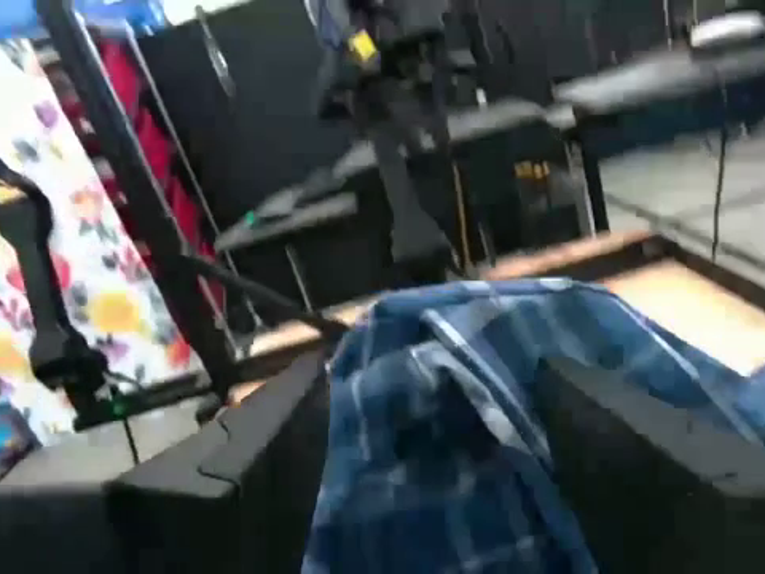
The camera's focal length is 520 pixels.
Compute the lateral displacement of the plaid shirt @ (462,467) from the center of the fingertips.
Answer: Right 5 millimetres
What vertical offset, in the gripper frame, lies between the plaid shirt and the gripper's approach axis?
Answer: Down 18 millimetres
